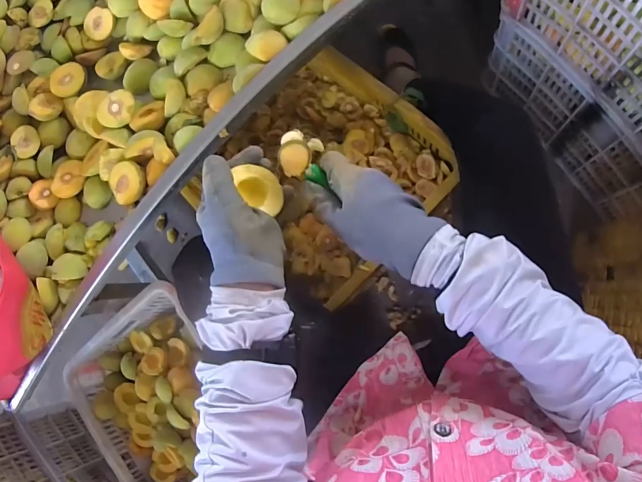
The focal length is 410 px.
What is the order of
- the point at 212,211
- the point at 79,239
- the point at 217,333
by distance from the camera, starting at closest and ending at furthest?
1. the point at 217,333
2. the point at 212,211
3. the point at 79,239

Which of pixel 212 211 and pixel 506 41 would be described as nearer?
pixel 212 211

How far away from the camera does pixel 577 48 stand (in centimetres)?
46.9

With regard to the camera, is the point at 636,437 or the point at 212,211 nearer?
the point at 636,437

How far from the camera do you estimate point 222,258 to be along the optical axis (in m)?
0.336

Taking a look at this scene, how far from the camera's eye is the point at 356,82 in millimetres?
629

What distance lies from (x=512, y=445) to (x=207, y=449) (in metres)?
0.245

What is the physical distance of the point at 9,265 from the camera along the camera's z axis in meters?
0.374

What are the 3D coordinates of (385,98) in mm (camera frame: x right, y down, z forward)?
(98, -221, 592)

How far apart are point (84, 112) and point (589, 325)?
2.135 ft

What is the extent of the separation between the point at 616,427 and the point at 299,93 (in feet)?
2.441

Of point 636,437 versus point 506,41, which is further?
point 506,41

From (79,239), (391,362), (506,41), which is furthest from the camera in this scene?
(506,41)

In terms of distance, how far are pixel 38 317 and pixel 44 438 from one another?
0.526 m

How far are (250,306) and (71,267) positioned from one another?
322 millimetres

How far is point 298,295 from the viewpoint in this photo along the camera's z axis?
0.671 m

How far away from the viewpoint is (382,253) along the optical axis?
1.097 ft

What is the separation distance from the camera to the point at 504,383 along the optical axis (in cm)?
39.2

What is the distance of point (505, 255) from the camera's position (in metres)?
0.297

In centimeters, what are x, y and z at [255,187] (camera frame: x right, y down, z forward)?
(-6.3, -5.2, 38.5)

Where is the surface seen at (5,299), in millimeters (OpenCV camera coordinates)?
(-362, 56, 359)

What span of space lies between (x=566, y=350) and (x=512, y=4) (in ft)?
1.782

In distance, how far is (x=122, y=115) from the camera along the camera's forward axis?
0.483 metres
